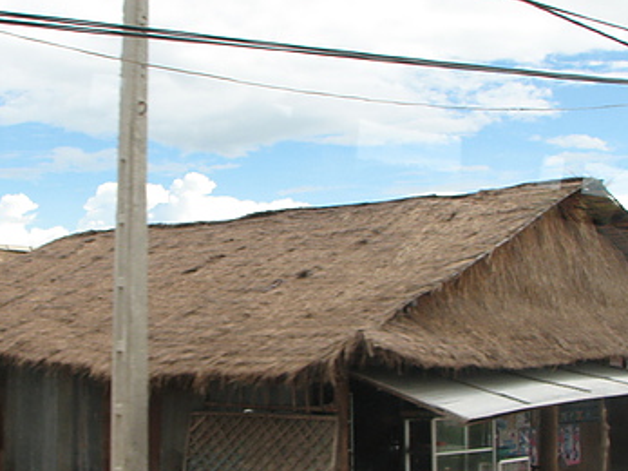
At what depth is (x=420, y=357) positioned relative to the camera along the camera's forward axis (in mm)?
8471

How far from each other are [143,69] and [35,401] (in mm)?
5416

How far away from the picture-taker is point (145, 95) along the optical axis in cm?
881

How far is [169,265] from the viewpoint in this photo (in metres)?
13.8

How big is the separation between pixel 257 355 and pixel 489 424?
316 centimetres

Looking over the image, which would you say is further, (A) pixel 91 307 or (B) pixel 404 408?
(A) pixel 91 307

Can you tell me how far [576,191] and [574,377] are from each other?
235 cm

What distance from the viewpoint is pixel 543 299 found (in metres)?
11.4

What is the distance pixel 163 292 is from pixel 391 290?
12.8 feet

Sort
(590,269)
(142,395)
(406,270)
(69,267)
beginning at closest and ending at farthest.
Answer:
(142,395), (406,270), (590,269), (69,267)

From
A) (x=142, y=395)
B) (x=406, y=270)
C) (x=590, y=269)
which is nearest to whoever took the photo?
(x=142, y=395)

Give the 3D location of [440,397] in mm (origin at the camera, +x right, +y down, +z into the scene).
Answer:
(1119, 1435, 8652)

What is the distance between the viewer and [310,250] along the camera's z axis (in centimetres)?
1227

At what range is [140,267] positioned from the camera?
8639 mm

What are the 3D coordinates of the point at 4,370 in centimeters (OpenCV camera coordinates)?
(-420, 183, 1299)

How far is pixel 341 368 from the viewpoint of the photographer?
8416 millimetres

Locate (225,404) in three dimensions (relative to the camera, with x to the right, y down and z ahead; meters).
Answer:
(-0.89, 1.70, 9.73)

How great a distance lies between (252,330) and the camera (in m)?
9.72

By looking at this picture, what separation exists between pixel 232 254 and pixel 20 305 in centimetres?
346

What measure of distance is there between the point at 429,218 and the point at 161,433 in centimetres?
417

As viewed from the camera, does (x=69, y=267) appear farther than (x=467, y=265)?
Yes

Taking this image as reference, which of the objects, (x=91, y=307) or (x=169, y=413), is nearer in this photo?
(x=169, y=413)

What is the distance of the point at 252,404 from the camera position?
952cm
